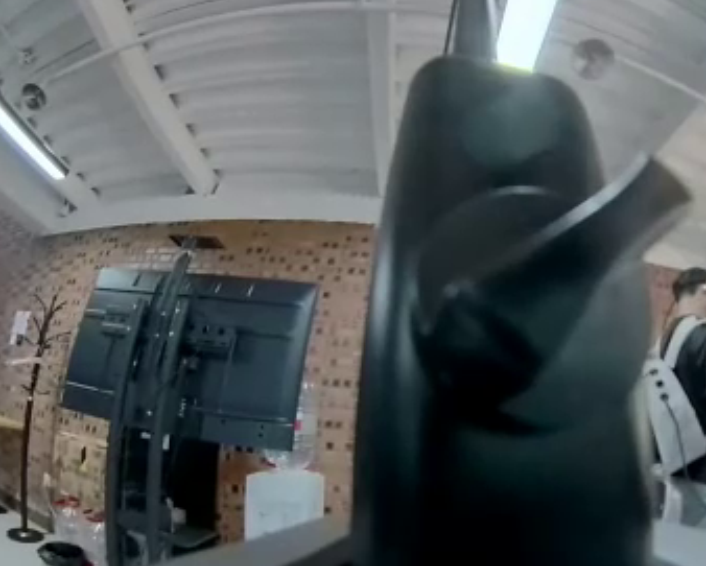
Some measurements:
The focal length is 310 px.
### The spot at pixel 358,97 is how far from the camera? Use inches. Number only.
65.9

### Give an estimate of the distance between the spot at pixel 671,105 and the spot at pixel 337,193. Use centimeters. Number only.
200.3

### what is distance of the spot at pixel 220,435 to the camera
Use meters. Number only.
0.969

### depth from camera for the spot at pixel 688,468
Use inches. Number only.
17.0

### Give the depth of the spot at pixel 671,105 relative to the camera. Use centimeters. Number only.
101.8

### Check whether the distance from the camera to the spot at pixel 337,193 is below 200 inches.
yes

